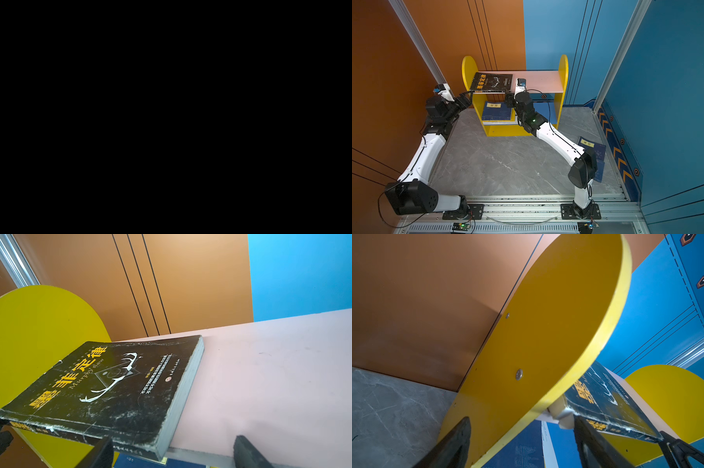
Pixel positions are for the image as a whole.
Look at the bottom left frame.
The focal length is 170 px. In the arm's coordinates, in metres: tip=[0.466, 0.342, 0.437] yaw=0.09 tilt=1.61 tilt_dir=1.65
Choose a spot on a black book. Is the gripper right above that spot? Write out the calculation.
Black book: pixel (108, 386)
Going straight down, the gripper lands at: (179, 466)
Gap right in the image ≈ -0.063 m
Gap up in the image ≈ 0.070 m
Image right, in the arm's axes = (cos(yaw), sin(yaw)) = (cos(0.09), sin(0.09)) = (0.996, 0.090)
Image up, in the arm's axes = (-sin(yaw), cos(yaw)) = (-0.090, 0.996)
Move = gap right × image right + gap up × image up = -0.063 × (0.996, 0.090) + 0.070 × (-0.090, 0.996) = (-0.069, 0.064) m
Goal = tip + move = (0.466, 0.342) + (-0.069, 0.064) = (0.397, 0.406) m
Distance to move = √((-0.069)² + 0.064²) = 0.094 m
Lined up (within 0.02 m)? 0.094 ≥ 0.02, so no
